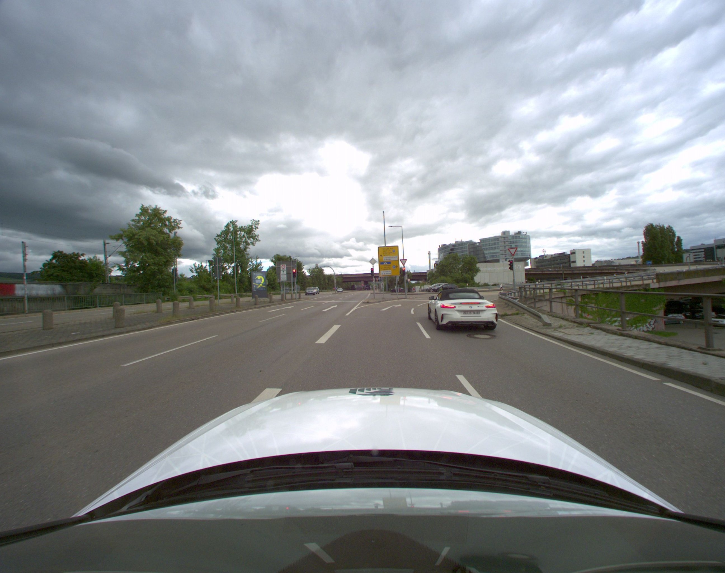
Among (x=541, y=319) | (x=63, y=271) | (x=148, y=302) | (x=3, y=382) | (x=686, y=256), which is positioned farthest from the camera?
(x=686, y=256)

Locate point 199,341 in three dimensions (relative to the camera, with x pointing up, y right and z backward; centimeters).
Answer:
(-155, -463, -748)

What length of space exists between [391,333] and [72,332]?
10.6 m

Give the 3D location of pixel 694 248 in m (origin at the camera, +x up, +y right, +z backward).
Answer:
(6.27, 57.18, -47.45)

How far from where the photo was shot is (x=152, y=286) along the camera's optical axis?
94.5 feet

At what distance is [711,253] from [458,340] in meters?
68.4

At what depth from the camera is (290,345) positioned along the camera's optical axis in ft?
22.5

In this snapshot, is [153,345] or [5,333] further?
[5,333]

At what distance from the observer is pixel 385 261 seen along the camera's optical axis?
96.7 feet

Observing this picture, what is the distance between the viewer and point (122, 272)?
90.8 ft

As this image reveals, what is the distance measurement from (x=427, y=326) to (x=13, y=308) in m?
33.1

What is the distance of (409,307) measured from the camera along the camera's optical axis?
55.8 feet

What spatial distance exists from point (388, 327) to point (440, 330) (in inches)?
71.0

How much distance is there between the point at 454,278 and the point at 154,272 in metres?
62.0

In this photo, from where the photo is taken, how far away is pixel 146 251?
2822 centimetres

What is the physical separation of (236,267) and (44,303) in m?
25.3

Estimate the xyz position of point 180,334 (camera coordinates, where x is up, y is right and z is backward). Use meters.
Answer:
(-1.56, -5.97, -8.65)

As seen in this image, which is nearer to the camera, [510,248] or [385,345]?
[385,345]

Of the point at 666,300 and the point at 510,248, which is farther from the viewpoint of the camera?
the point at 666,300

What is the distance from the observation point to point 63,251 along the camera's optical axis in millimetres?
35985

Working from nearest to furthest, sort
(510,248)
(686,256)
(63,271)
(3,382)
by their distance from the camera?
(3,382) → (510,248) → (63,271) → (686,256)

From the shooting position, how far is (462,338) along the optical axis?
7.47 metres

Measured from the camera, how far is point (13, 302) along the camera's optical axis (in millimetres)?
21962
